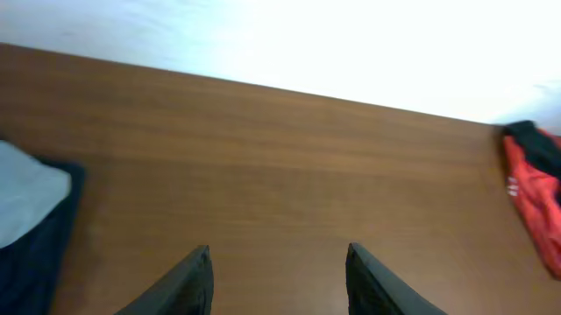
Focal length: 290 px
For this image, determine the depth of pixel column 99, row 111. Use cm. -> 38.4 cm.
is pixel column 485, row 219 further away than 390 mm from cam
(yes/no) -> Yes.
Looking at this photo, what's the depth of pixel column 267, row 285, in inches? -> 14.3 in.
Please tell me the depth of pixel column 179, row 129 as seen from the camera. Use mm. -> 409 mm.
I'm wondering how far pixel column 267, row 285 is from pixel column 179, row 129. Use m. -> 0.246 m.
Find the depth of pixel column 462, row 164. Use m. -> 0.573 m.
